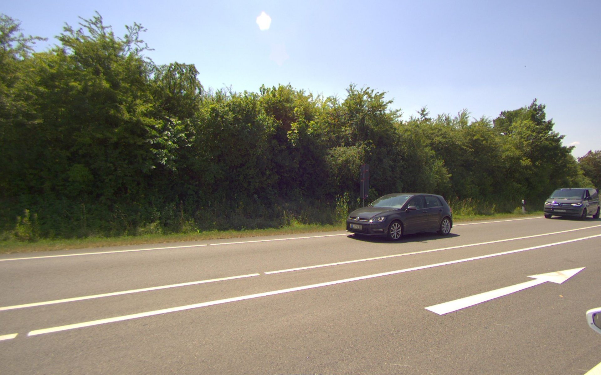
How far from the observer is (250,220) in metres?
12.0

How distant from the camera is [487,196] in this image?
25.8 metres

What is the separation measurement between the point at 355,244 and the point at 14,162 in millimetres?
11642

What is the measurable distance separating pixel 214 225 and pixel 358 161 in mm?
9509

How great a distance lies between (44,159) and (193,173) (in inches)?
202

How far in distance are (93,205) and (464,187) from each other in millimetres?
23136

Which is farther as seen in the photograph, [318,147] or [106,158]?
[318,147]

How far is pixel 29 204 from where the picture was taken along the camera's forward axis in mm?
10135

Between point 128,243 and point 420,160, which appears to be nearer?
point 128,243

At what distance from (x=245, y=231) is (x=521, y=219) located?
48.9 feet

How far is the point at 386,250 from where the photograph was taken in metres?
7.48

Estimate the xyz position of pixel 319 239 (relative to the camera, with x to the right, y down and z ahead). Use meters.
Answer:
(0.49, 1.41, 9.11)

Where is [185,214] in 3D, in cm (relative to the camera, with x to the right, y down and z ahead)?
(-455, 91, 1193)

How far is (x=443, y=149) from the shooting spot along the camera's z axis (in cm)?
2450

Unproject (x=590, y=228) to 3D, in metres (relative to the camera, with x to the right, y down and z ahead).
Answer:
(11.59, 1.52, 12.40)

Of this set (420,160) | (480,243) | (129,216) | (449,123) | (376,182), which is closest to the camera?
(480,243)

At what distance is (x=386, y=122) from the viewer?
61.2 feet

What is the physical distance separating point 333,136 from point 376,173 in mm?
3995

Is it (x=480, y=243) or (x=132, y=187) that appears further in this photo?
(x=132, y=187)

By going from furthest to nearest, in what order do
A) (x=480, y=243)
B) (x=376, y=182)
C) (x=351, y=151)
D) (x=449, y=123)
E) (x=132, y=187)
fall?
(x=449, y=123), (x=376, y=182), (x=351, y=151), (x=132, y=187), (x=480, y=243)

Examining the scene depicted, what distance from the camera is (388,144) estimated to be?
801 inches

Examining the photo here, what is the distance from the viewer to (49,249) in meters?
7.13

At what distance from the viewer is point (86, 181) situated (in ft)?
37.5
